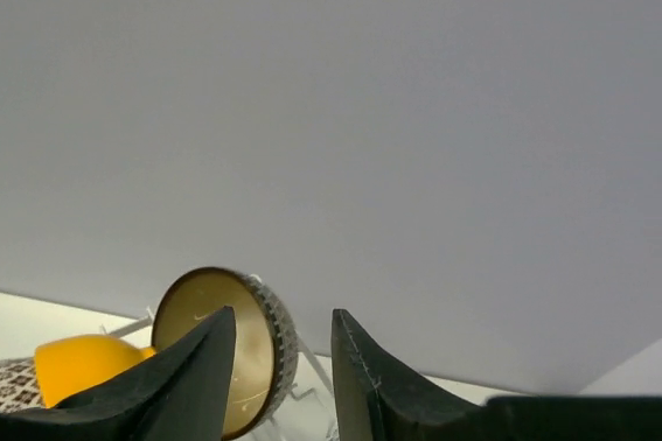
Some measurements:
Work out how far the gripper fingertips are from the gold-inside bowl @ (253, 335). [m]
0.135
